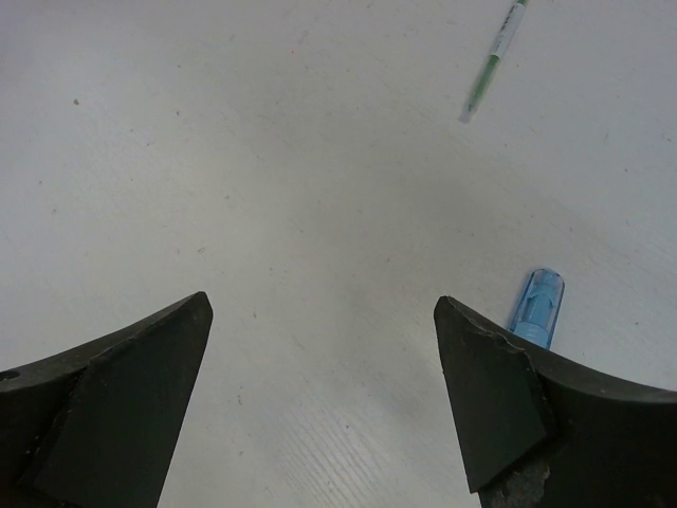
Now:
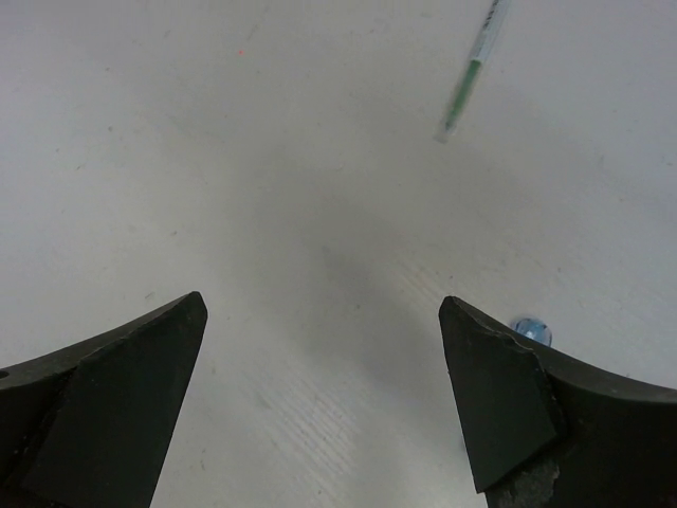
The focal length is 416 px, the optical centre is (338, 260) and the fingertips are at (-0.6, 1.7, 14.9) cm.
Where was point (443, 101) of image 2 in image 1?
[466, 88]
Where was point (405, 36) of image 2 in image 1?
[433, 37]
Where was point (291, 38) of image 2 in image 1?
[336, 41]
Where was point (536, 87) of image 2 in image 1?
[548, 77]
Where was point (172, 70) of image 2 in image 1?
[234, 66]
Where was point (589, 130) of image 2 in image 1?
[595, 112]
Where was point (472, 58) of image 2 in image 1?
[491, 53]
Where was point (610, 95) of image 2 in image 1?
[614, 83]
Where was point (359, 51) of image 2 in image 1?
[393, 50]
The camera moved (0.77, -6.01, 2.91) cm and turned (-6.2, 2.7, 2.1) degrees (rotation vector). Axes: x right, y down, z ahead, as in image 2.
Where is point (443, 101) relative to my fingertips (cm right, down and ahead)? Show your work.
Same point in image 1: (466, 88)
Lens distortion: small
Without the rotation = (466, 88) rotated by (6.2, -2.7, -2.1) degrees = (444, 31)
Shift in y = 31 - 101 = -70 px
Pixels from centre = 31 - 260 = -229 px
Depth = (focal length * move down - pixels from centre * move ahead) / shift = (416 * (-6.01) - (-229) * 2.91) / (-70) = (-2500.16 - (-666.39)) / (-70) = -1833.77 / (-70) = 26.2 cm
Right of the camera = (x - centre x) * depth / focal length = (443 - 338) * 26.2 / 416 = 6.6 cm
Down from the camera = (y - centre y) * depth / focal length = (101 - 260) * 26.2 / 416 = -10.0 cm
Offset = (right, down, depth) - fingertips = (6.6, -10.0, 26.2) - (-0.6, 1.7, 14.9) = (7.2, -11.7, 11.3) cm
Would the fingertips close on that exact spot? no
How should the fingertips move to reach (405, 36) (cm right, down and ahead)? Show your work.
Same point in image 1: (433, 37)
Lens distortion: small
Without the rotation = (433, 37) rotated by (6.2, -2.7, -2.1) degrees = (409, -26)
Shift in y = -26 - 36 = -62 px
Pixels from centre = -26 - 260 = -286 px
Depth = (focal length * move down - pixels from centre * move ahead) / shift = (416 * (-6.01) - (-286) * 2.91) / (-62) = (-2500.16 - (-832.26)) / (-62) = -1667.9 / (-62) = 26.9 cm
Right of the camera = (x - centre x) * depth / focal length = (405 - 338) * 26.9 / 416 = 4.3 cm
Down from the camera = (y - centre y) * depth / focal length = (36 - 260) * 26.9 / 416 = -14.5 cm
Offset = (right, down, depth) - fingertips = (4.3, -14.5, 26.9) - (-0.6, 1.7, 14.9) = (4.9, -16.2, 12.0) cm
Would the fingertips close on that exact spot? no
